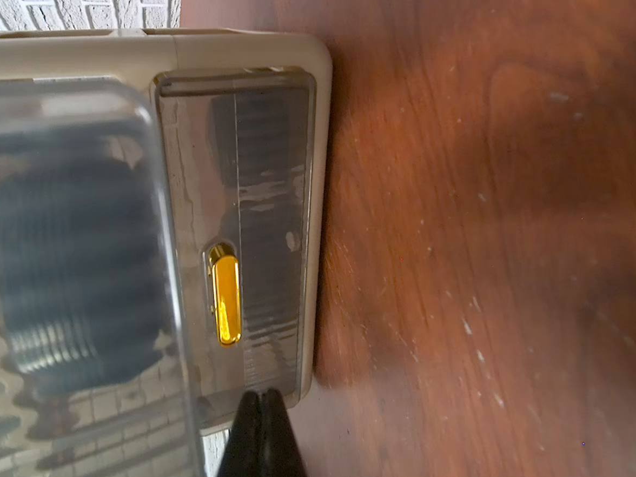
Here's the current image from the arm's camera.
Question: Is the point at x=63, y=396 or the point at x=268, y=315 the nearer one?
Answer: the point at x=63, y=396

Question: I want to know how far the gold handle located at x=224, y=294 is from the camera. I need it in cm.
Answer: approx. 14.6 centimetres

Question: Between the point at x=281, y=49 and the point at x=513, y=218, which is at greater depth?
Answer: the point at x=281, y=49

